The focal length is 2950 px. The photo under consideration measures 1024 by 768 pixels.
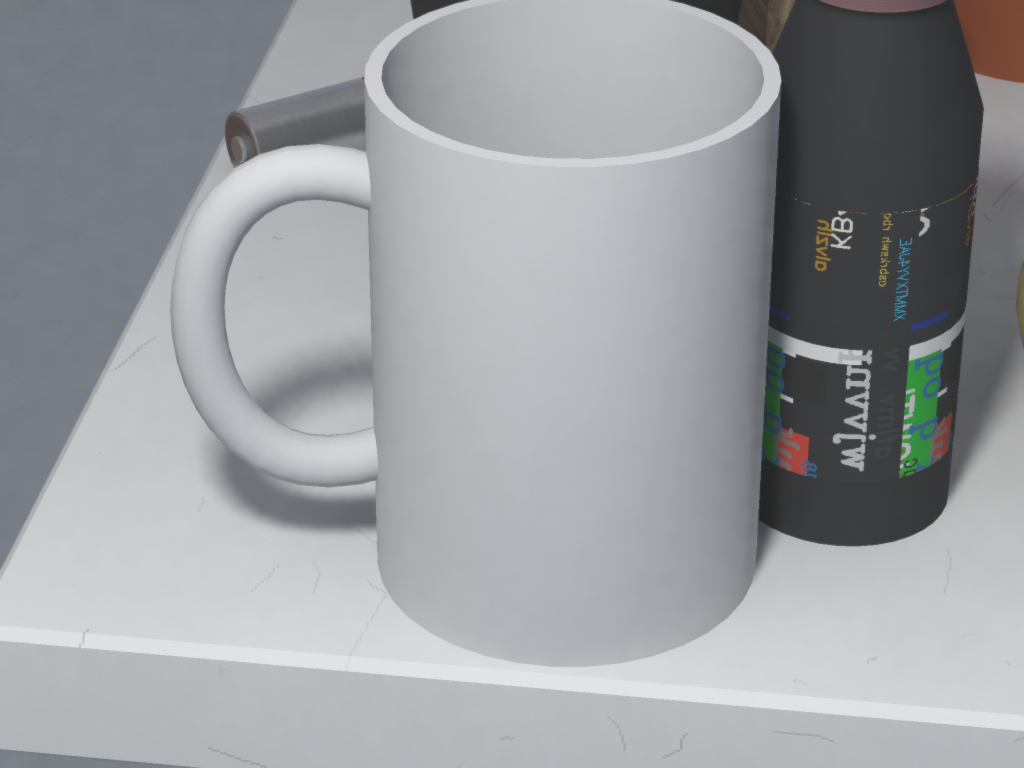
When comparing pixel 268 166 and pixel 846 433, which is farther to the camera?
pixel 846 433

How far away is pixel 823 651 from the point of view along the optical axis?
548 mm

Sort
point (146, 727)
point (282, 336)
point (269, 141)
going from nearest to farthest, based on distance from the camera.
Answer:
point (146, 727) → point (282, 336) → point (269, 141)

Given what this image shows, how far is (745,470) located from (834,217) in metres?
0.049

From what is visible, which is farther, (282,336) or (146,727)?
(282,336)

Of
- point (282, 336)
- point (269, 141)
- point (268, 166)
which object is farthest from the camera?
point (269, 141)

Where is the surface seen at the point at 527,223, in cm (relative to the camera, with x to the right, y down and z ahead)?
(0.3, -2.7, 49.7)

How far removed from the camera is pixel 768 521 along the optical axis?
584 mm

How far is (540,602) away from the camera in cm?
53.7

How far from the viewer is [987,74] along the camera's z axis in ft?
2.502

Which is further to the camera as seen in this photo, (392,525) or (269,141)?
(269,141)

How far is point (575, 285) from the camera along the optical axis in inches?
19.79

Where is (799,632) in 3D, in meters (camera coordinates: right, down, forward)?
(0.054, 0.047, 0.554)

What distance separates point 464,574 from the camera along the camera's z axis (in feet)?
1.772

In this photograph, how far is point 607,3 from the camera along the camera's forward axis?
21.71 inches

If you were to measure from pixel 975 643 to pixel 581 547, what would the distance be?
7.9cm

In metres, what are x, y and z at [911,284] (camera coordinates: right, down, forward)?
(0.074, -0.019, 0.549)

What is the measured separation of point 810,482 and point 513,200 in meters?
0.108

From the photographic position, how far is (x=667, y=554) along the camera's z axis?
537 mm

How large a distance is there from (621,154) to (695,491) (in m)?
0.073

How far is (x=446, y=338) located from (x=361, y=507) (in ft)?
0.270

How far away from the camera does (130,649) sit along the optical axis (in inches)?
21.72
